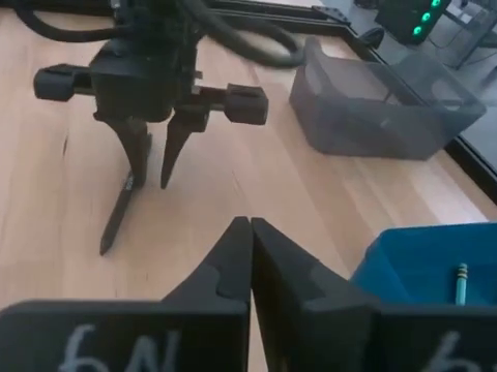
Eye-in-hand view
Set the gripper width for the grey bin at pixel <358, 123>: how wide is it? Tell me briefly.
21.6 centimetres
